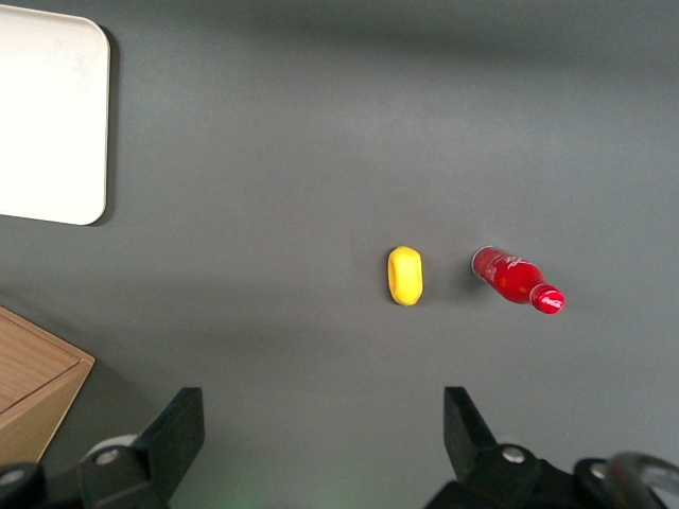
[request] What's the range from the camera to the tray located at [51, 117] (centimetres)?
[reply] 54 cm
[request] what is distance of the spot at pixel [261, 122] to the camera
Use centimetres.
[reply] 54 cm
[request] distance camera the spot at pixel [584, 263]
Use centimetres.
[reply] 59 cm
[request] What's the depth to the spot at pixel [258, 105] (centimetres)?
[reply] 54 cm
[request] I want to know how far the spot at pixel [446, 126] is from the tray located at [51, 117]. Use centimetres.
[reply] 53 cm
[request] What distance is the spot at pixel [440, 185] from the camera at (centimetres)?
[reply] 56 cm
